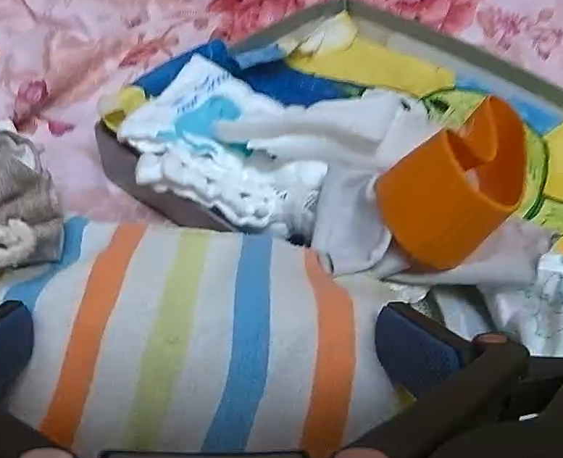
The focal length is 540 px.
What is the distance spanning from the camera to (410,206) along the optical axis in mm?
198

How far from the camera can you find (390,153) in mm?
234

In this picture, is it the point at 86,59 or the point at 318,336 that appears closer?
the point at 318,336

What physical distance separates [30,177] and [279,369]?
0.10 m

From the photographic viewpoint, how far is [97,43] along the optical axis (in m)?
0.35

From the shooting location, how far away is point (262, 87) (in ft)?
1.16

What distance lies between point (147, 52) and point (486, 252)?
0.871 ft

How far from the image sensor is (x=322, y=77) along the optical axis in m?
0.38

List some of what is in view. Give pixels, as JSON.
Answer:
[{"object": "soft striped towel", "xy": [198, 326]}]

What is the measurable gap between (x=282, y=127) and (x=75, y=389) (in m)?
0.16

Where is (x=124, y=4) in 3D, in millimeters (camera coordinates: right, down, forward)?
(-123, -180, 392)

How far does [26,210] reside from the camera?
153 mm

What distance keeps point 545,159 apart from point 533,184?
0.098 ft

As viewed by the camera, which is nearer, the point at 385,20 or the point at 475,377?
the point at 475,377

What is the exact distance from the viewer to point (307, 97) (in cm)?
35.9

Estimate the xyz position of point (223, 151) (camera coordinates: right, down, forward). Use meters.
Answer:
(-0.028, -0.037, 0.259)

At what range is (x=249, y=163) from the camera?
0.26 meters

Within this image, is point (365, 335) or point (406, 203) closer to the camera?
point (365, 335)
